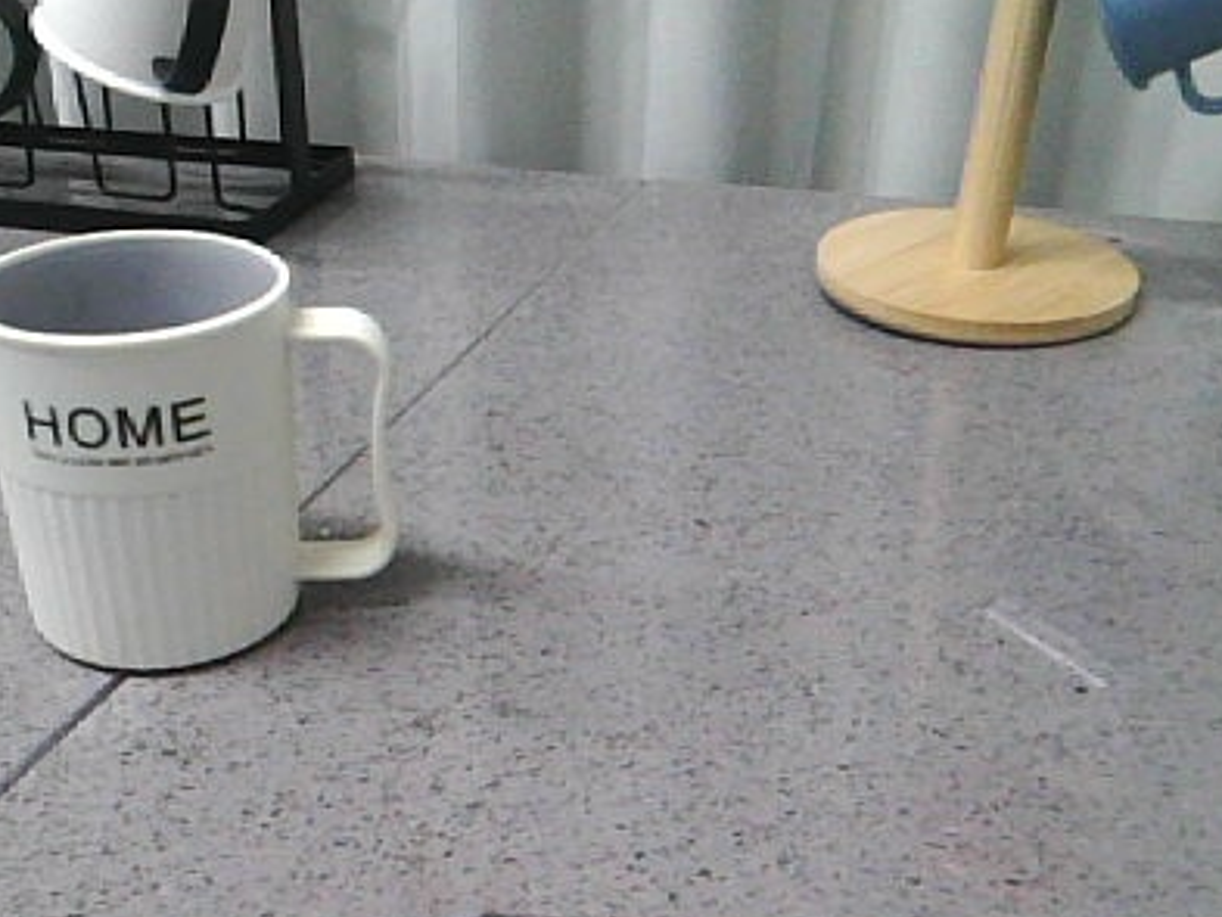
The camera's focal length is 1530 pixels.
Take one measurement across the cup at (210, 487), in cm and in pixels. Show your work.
Physical size ≈ 11.5 cm
Edges: (146, 230), (249, 640)
Size in pixels = √((249 - 146)² + (640 - 230)²) = 423 px
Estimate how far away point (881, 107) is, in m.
0.754
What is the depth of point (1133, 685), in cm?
39.6
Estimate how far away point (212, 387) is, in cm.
36.8
